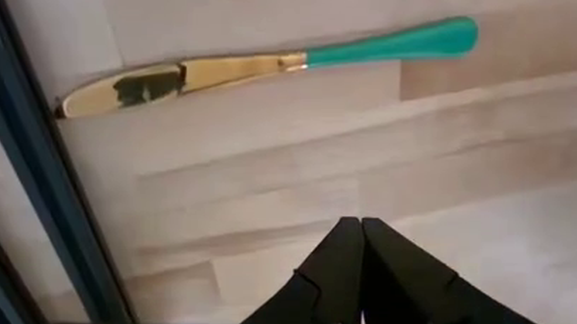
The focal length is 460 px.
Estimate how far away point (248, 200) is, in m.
0.29
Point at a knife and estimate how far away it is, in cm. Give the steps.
Location: (258, 62)
Endpoints: (60, 99), (478, 33)
Apparent size = sqrt((478 - 60)^2 + (99 - 33)^2) = 423 px
Physical size: about 22.8 cm
Depth = focal length * physical size / apparent size = 460 * 22.8 / 423 = 24.8 cm
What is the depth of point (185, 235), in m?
0.29
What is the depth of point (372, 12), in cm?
24.4
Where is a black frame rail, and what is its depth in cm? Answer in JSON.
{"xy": [28, 145], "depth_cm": 22.2}
